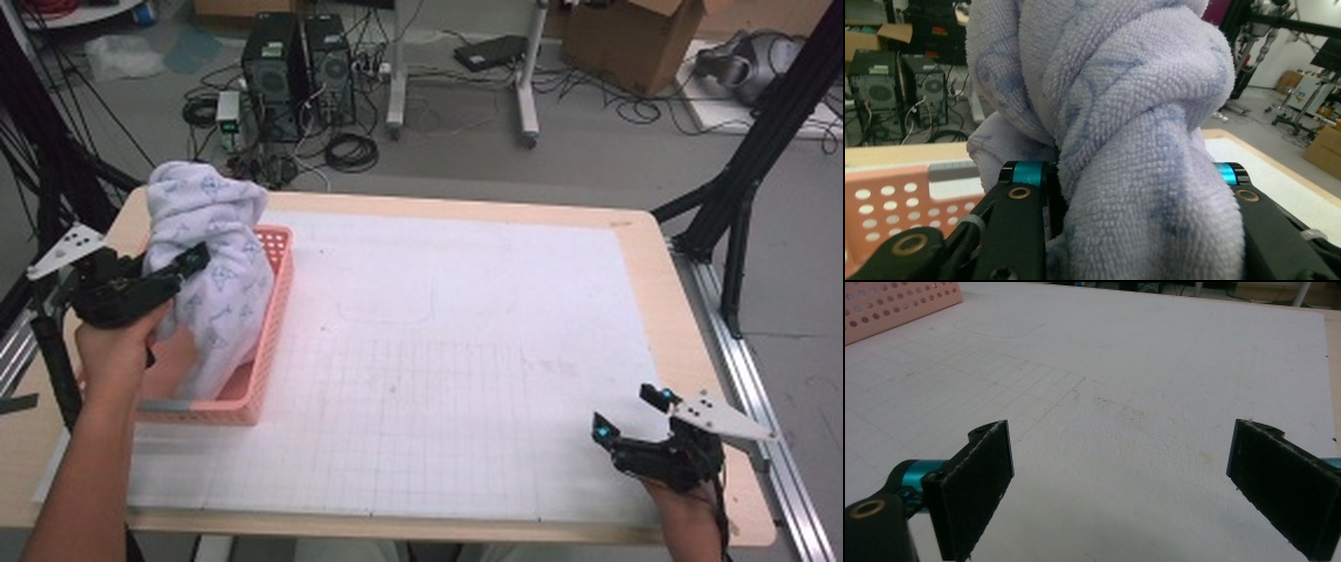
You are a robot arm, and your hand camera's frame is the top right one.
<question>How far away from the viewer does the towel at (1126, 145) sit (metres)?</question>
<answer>Approx. 0.063 metres</answer>
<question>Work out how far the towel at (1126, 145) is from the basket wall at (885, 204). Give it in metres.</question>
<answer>Approx. 0.239 metres</answer>
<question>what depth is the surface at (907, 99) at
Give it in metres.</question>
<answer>Approx. 1.363 metres</answer>
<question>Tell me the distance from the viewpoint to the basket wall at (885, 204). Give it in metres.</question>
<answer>Approx. 0.210 metres</answer>
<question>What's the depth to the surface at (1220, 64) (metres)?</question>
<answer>Approx. 0.070 metres</answer>
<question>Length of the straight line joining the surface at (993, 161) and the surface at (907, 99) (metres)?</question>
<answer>Approx. 1.595 metres</answer>
